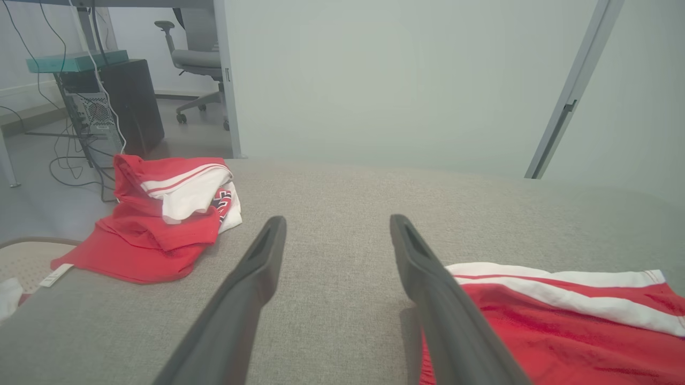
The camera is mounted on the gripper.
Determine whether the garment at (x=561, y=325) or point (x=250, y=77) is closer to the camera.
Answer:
Should be the garment at (x=561, y=325).
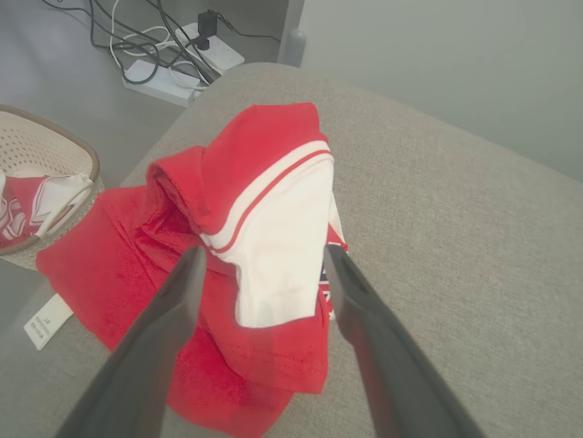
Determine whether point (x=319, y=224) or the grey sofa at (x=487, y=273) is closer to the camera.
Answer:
Should be point (x=319, y=224).
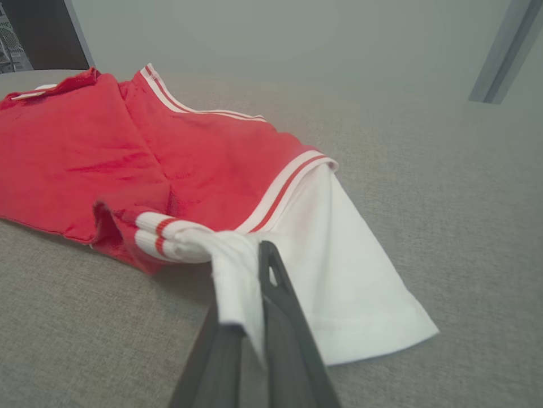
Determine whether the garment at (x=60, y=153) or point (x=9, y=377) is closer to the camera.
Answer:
Should be point (x=9, y=377).
